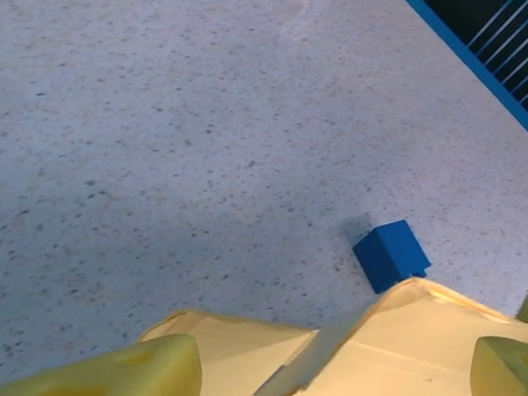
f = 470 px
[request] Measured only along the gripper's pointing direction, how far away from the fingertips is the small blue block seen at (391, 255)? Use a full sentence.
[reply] The approach-axis offset between the TCP and the small blue block seen at (391, 255) is 192 mm.
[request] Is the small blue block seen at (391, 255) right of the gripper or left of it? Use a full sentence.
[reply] Horizontally, the small blue block seen at (391, 255) is offset from the gripper to the right.
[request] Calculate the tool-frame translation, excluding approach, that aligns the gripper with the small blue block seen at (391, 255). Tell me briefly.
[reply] Go 37 mm right and 109 mm down.
